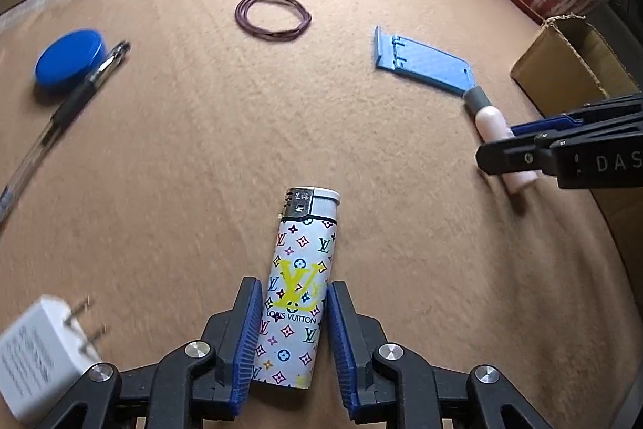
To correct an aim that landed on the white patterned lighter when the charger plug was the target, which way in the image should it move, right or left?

left

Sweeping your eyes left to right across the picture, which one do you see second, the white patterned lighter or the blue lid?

the white patterned lighter

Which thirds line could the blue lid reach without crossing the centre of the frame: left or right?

left

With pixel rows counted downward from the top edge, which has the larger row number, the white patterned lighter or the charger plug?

the charger plug

